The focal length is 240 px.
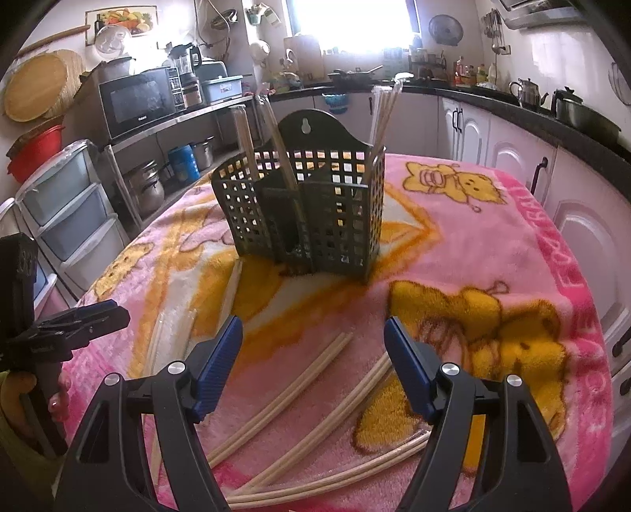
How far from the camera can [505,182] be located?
1.270 ft

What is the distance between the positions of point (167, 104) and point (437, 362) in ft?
4.204

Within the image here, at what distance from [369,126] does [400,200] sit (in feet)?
4.303

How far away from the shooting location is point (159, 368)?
0.628 ft

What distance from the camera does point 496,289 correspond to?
0.667 feet

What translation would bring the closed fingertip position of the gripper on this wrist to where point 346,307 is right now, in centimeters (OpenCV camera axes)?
(3.0, 0.9, 9.5)

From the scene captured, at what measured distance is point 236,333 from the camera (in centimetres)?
11.0

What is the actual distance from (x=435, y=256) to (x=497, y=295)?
8.7cm

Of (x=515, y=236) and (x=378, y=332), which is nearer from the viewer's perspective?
(x=378, y=332)

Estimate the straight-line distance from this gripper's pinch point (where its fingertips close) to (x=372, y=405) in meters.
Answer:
0.087

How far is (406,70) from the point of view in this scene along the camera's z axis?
1.397 m

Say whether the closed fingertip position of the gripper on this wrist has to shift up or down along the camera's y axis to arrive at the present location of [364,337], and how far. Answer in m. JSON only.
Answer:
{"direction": "down", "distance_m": 0.031}

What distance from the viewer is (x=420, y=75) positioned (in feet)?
4.377

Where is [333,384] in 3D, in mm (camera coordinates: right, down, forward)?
(16, 98, 170)

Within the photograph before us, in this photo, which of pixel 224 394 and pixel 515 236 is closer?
pixel 224 394

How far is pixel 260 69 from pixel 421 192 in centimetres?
198.3

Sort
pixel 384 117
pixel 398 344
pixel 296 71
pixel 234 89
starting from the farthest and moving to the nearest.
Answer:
pixel 296 71 > pixel 234 89 > pixel 384 117 > pixel 398 344

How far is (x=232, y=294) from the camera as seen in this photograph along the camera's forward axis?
24.9cm

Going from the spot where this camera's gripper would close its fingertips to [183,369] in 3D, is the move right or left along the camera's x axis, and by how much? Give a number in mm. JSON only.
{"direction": "left", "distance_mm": 47}

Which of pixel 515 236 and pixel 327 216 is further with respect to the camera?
pixel 515 236

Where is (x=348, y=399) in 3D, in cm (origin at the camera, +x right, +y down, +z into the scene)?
(2.6, 10.4, 15.6)

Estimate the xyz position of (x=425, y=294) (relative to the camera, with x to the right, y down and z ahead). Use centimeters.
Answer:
(10.7, 3.4, 21.0)

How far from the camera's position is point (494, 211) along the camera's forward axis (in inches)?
12.23

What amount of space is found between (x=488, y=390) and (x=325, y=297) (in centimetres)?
18.3

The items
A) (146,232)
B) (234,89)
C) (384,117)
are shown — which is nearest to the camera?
(384,117)

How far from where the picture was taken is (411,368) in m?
0.081

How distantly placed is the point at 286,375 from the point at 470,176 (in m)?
0.506
